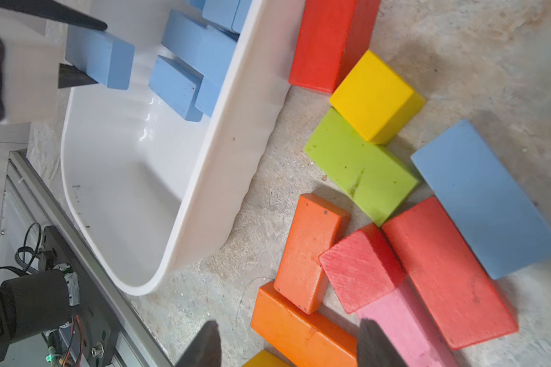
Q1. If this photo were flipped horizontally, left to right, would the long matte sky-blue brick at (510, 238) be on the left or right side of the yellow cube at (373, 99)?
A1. left

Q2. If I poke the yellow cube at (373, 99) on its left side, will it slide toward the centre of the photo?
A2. no

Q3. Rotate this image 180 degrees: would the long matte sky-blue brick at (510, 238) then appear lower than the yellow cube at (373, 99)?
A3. no

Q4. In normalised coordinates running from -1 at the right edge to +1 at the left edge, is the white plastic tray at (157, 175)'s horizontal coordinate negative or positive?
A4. positive

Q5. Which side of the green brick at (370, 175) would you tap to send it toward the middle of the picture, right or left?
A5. right

